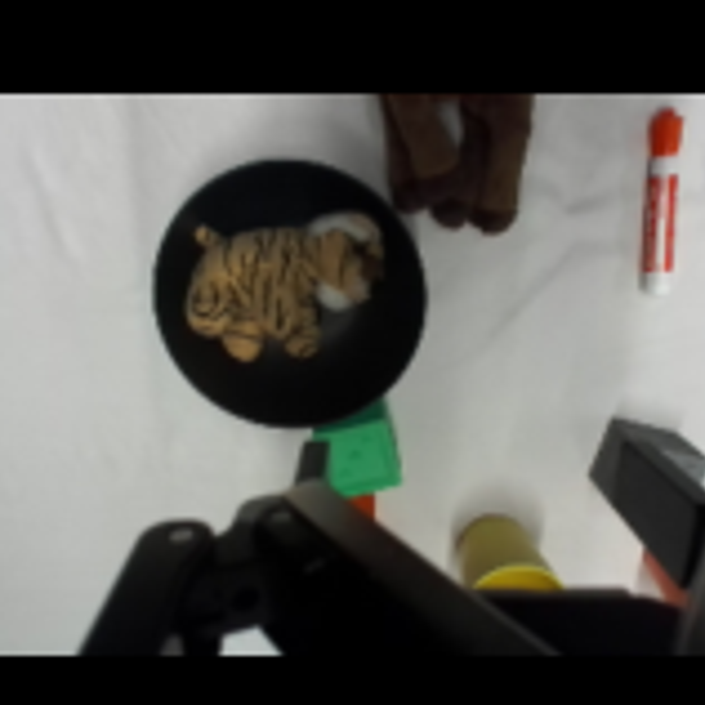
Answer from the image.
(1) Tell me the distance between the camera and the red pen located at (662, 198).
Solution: 383mm
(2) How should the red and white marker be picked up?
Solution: Grip it gently across the middle of its barrel.
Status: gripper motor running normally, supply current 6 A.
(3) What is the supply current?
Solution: 6 A
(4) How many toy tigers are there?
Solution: There is one toy tiger.
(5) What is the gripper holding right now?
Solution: Nothing, it looks empty.
